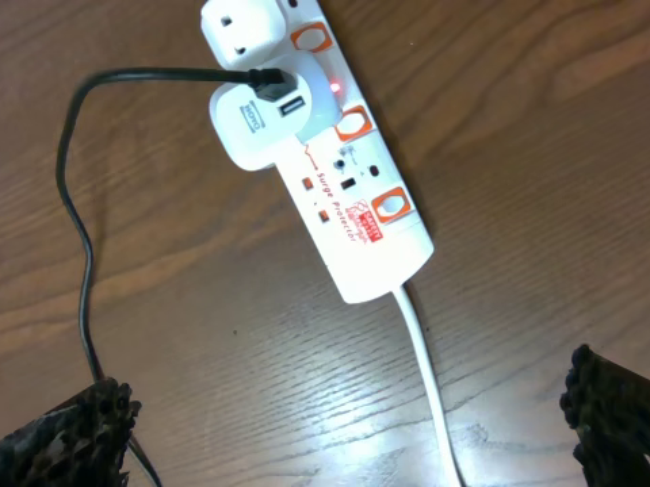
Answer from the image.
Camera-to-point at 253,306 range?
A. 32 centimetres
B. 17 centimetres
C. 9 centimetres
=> A
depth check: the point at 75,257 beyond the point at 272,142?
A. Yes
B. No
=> A
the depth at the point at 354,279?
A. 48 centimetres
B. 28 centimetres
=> B
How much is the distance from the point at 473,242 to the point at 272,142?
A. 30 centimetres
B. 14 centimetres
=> B
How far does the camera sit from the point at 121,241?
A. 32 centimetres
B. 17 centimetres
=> A
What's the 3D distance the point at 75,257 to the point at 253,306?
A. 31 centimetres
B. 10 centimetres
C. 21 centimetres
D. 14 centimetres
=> D
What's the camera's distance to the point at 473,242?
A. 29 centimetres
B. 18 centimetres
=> A
